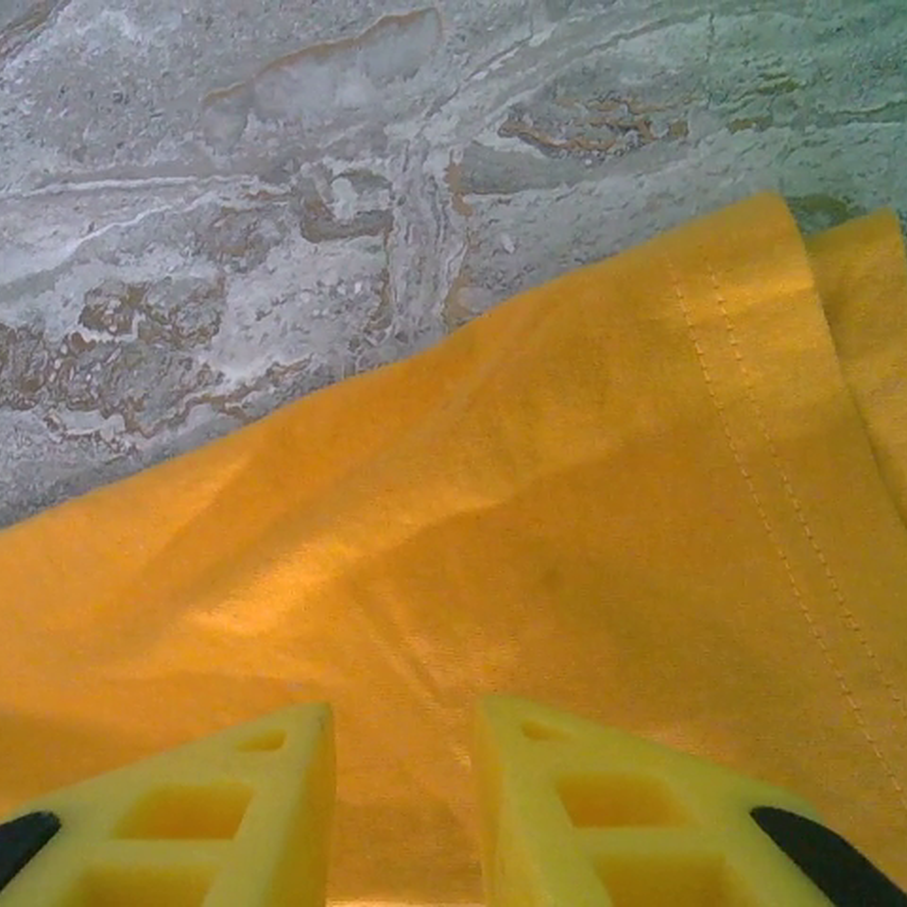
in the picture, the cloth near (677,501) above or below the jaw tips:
above
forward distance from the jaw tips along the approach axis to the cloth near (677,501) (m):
0.06
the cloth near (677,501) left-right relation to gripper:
right
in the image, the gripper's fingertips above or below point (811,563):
below
